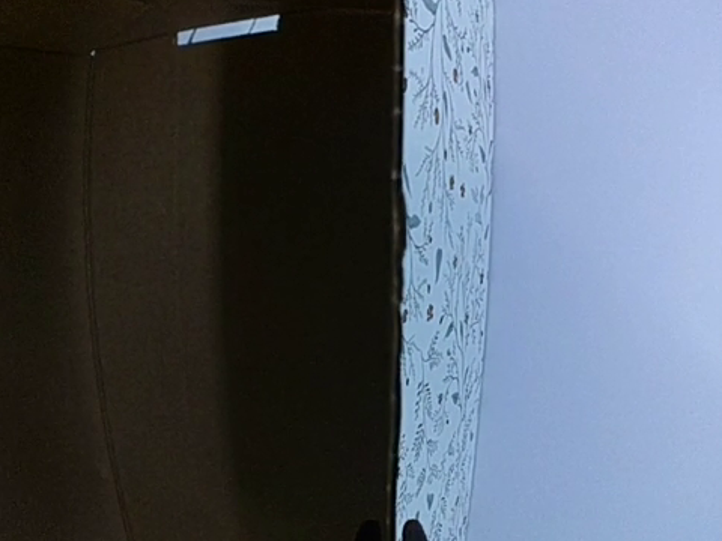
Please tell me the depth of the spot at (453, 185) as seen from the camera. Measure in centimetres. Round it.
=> 48 cm
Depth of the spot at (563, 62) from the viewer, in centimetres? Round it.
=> 58 cm
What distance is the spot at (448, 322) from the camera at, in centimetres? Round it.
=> 50 cm
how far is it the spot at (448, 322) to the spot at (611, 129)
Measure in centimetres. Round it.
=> 32 cm
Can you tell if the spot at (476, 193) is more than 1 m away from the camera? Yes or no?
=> No
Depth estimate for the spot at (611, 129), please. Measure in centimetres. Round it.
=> 57 cm
